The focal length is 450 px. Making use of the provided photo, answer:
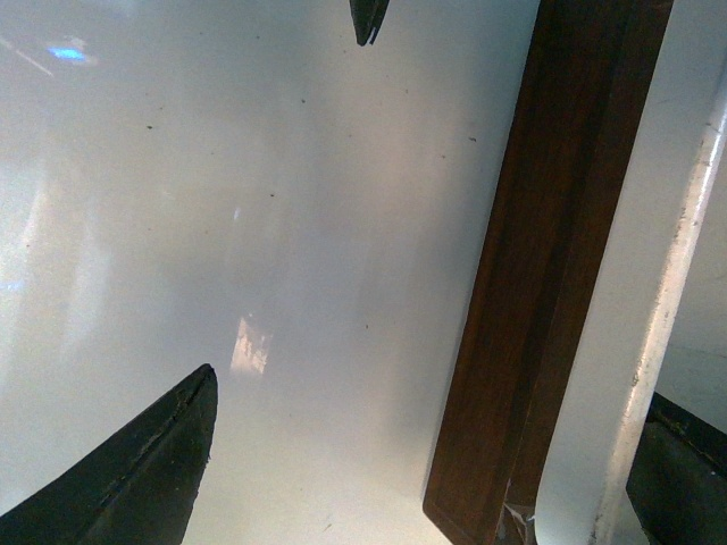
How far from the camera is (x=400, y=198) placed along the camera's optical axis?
0.240 meters

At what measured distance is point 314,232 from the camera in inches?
8.67

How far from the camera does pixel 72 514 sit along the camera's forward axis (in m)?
0.062

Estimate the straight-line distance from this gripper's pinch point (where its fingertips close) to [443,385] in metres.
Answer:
0.182

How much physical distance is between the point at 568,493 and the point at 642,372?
27mm

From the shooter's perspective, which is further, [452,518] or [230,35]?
[452,518]

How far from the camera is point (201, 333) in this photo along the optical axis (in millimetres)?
203

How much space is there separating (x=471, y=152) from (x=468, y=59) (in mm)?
50

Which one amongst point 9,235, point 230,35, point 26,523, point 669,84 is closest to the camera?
point 26,523

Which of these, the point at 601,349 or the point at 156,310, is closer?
the point at 601,349

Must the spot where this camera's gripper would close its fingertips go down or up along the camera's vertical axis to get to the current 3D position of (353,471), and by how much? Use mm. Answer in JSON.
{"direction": "down", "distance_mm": 86}

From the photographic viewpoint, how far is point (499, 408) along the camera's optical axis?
251mm

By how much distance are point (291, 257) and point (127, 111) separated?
9.0 cm

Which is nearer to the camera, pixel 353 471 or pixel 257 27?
pixel 257 27

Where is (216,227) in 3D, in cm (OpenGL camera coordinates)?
(-6.5, 2.2, -20.0)

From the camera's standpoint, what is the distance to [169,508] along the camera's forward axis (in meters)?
0.081

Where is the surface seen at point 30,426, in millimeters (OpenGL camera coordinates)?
(-133, -59, -178)

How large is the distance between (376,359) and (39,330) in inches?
6.07

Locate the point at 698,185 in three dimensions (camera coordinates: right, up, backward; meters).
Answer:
(0.056, 0.015, -0.075)

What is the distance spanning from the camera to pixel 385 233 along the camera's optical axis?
0.238 m

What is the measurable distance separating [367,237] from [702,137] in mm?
168

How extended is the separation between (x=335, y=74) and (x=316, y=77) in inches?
0.40

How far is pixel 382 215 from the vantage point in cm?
23.6

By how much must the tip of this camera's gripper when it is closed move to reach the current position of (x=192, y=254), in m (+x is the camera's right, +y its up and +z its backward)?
(-0.083, 0.032, -0.097)

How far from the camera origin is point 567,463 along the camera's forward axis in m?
0.085

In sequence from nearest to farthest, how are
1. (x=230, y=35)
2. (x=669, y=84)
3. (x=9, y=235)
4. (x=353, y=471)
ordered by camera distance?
(x=669, y=84) < (x=9, y=235) < (x=230, y=35) < (x=353, y=471)

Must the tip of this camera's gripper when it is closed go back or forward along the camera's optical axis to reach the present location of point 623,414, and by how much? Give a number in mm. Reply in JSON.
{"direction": "back", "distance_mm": 22}
